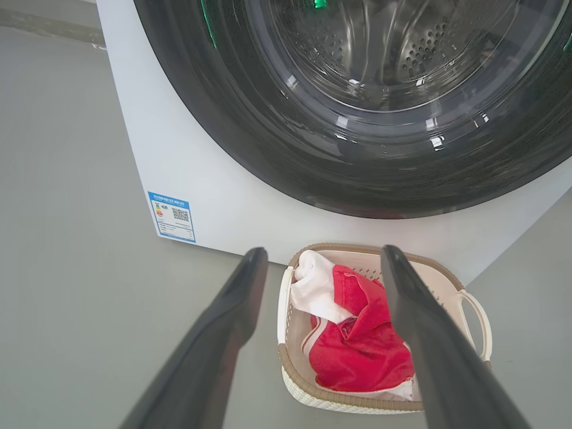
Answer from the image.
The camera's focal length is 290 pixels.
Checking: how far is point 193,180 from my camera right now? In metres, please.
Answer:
0.482 metres.
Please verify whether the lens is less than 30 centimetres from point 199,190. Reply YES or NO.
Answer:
NO.
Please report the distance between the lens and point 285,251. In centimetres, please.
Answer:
55.2 centimetres.
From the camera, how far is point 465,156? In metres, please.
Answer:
0.320 metres.
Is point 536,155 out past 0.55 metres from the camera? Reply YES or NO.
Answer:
NO.
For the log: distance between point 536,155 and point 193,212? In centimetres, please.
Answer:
50.5 centimetres.
